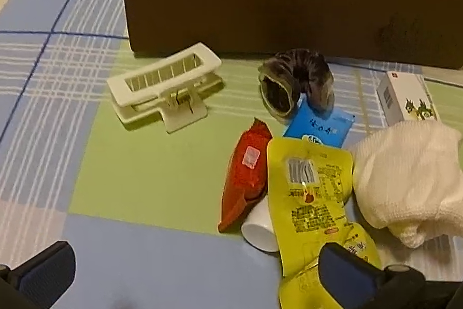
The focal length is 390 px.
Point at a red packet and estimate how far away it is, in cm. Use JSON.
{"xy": [246, 171], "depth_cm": 22.6}
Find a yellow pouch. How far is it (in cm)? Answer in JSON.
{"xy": [310, 202], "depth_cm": 22.6}
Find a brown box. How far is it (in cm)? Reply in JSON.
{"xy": [285, 0], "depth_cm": 27.6}
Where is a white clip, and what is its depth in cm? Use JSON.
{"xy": [164, 88], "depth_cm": 26.8}
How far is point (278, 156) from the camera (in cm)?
22.0
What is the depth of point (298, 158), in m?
0.229
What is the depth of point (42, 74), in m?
0.315
